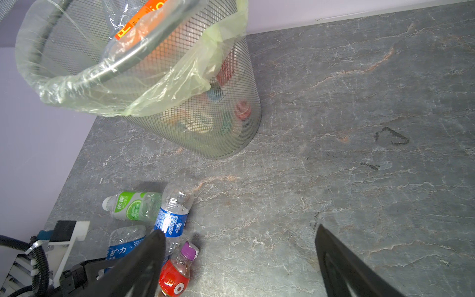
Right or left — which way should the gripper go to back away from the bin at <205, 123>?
Right
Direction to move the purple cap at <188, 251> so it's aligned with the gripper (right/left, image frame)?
Right
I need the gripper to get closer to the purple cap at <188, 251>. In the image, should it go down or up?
Down
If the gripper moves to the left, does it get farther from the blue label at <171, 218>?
No
